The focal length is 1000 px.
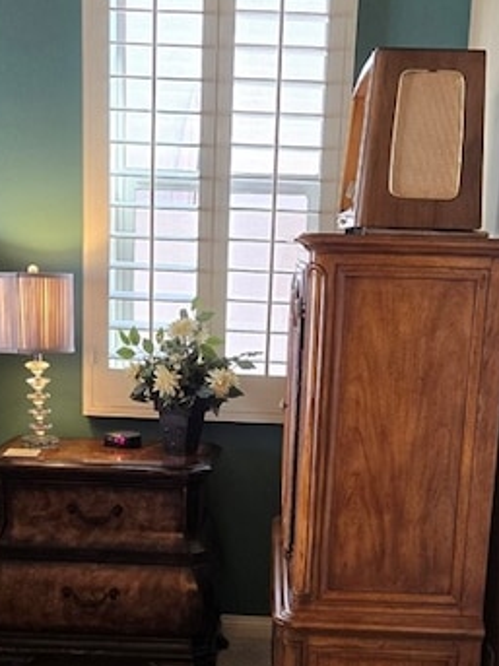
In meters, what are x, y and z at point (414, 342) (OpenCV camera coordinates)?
(0.36, 0.03, 2.20)

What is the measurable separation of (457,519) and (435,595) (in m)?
0.18

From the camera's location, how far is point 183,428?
10.7 ft

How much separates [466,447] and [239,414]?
144cm

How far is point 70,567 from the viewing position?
3.13 meters

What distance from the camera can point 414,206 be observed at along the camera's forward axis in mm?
2292

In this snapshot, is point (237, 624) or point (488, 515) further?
point (237, 624)

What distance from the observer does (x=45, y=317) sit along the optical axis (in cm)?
332

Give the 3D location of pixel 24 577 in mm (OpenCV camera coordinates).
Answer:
(-723, 785, 3125)

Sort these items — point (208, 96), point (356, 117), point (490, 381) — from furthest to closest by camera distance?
point (208, 96) > point (356, 117) > point (490, 381)

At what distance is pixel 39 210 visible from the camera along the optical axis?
3589mm

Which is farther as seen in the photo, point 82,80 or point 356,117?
point 82,80

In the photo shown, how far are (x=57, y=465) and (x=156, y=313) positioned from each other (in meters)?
0.71

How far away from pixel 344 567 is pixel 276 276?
1.48m

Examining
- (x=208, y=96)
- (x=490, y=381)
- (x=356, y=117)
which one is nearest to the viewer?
(x=490, y=381)

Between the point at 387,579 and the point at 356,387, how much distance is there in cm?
45

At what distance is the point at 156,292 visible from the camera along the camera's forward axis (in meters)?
3.56

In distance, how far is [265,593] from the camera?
3.64 metres

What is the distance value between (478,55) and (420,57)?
132 mm

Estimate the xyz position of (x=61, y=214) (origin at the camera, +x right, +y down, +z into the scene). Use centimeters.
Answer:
(-66, -40, 359)

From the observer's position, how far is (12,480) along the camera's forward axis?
315 cm

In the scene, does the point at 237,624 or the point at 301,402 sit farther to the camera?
the point at 237,624

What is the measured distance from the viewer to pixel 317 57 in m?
3.49
